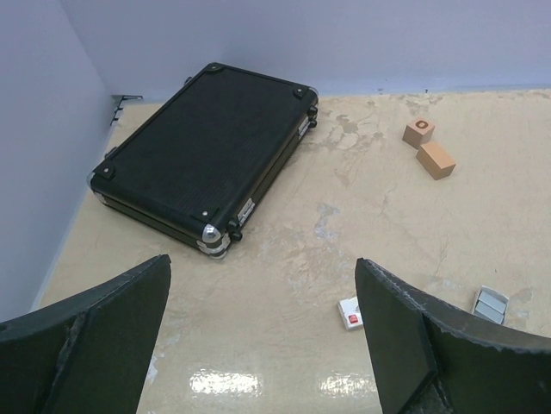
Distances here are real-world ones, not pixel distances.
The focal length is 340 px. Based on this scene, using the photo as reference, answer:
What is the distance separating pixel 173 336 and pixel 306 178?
0.270 meters

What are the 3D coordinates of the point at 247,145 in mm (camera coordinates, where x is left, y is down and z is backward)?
(44, -85, -445)

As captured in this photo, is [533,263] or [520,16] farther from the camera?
[520,16]

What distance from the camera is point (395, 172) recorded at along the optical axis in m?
0.486

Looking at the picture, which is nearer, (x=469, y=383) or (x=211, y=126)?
(x=469, y=383)

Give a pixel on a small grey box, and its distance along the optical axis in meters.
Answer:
(491,304), 0.357 meters

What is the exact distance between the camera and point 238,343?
1.177 ft

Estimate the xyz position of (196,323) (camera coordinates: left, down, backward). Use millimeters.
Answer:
(94, 126, -374)

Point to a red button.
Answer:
[352, 316]

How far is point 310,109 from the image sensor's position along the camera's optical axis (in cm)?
49.8

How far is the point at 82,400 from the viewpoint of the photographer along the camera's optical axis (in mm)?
81

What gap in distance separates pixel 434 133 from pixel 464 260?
0.223 meters

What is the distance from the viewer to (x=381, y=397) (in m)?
0.112

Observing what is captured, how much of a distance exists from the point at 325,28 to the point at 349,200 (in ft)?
0.951

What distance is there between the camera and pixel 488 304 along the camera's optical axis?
1.169ft

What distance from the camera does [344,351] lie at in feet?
1.145

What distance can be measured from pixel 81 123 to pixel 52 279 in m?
0.265

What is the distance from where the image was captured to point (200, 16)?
528 mm

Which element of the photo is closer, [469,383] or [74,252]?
[469,383]
